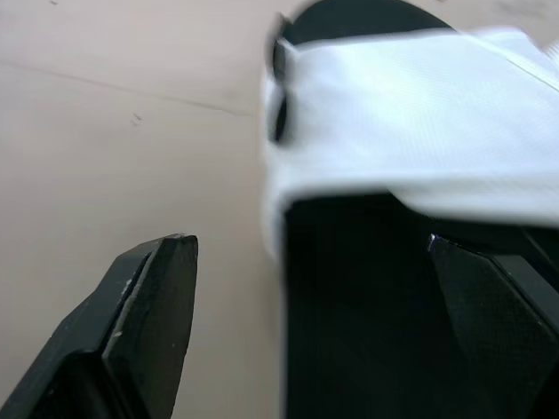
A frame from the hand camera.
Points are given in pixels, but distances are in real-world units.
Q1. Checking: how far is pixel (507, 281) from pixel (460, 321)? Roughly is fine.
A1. 21 mm

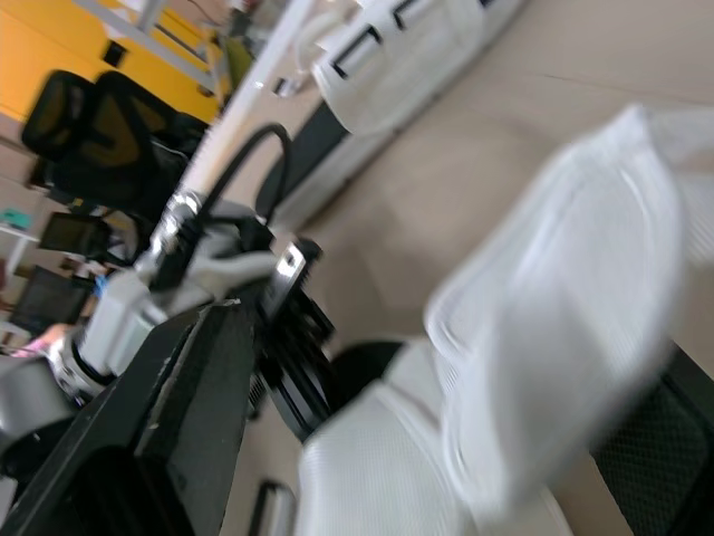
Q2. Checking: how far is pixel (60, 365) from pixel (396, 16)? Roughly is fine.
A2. 307 mm

